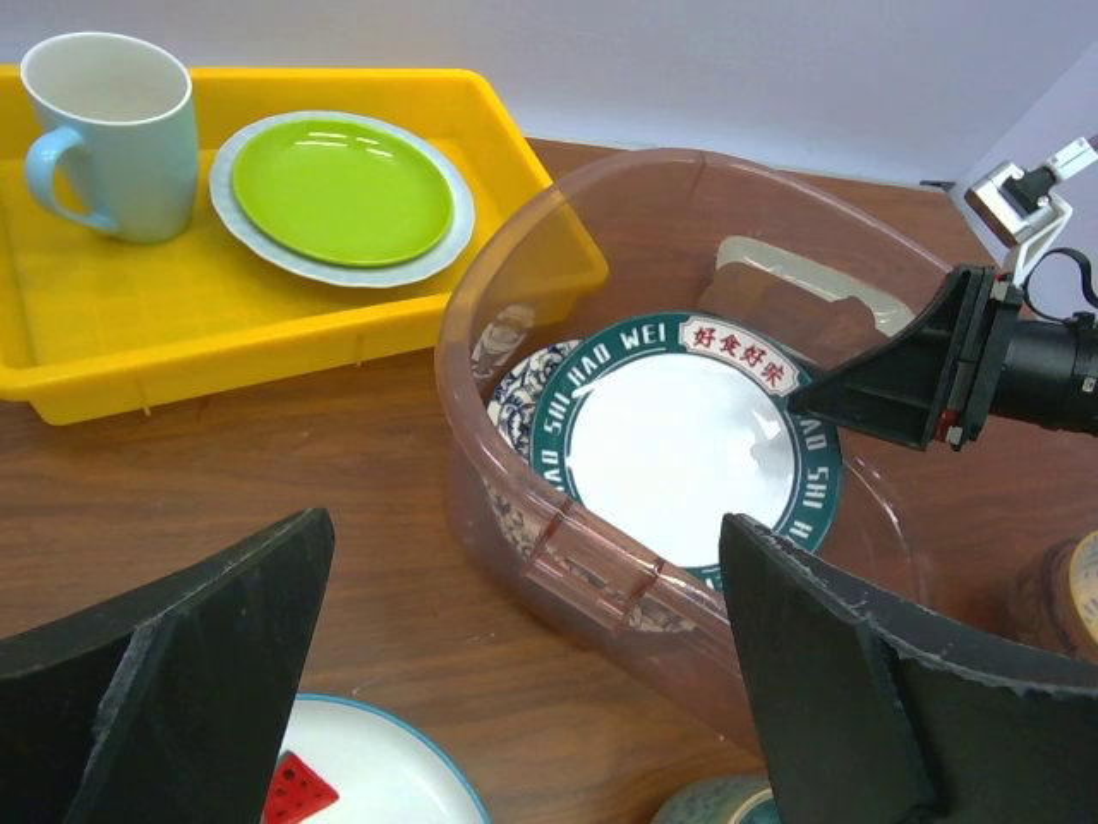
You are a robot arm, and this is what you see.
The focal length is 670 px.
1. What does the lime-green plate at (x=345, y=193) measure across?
14.9 centimetres
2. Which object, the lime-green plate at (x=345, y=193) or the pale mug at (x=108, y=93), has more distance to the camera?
the lime-green plate
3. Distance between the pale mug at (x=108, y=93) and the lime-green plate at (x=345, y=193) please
14.7 centimetres
